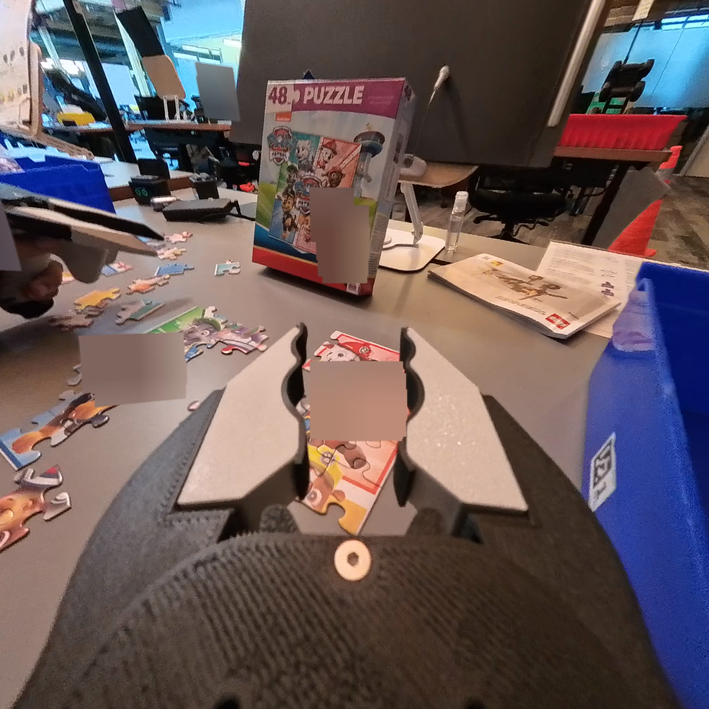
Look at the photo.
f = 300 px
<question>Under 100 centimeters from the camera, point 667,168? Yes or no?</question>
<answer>no</answer>
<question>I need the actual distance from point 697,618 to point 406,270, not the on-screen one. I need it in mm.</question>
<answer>Best guess: 413 millimeters.</answer>
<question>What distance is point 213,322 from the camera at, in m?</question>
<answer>Around 0.331 meters.</answer>
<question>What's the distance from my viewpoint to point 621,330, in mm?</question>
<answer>Looks like 215 millimeters.</answer>
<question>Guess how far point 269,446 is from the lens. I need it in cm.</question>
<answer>Somewhere near 7.4 centimeters.</answer>
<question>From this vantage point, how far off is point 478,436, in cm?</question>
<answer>The depth is 7.7 centimeters.</answer>
